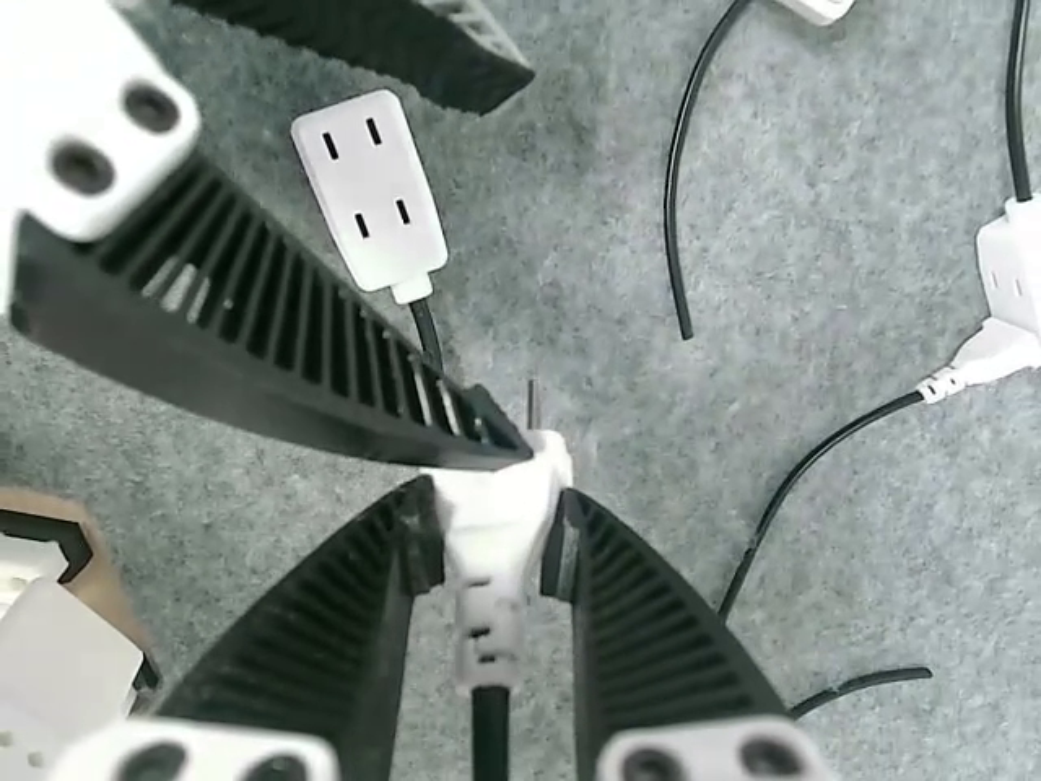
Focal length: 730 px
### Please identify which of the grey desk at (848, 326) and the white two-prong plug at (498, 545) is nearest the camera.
The white two-prong plug is the nearer one.

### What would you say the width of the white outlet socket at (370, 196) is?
It measures about 3 cm.

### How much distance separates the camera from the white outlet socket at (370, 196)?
20 cm, roughly.

